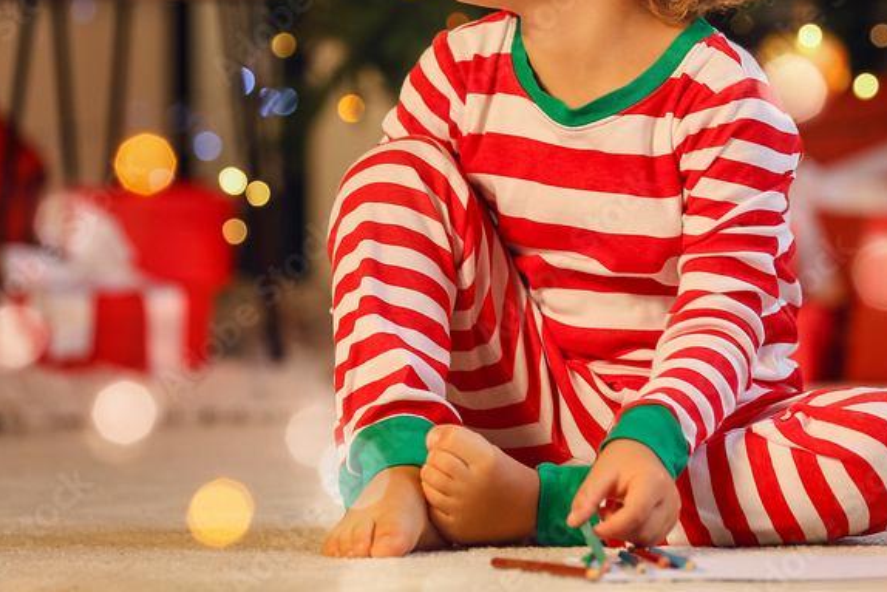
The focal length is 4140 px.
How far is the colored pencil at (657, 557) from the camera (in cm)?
343.2
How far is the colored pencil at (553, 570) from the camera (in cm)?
341.3
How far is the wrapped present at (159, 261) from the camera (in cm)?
505.4
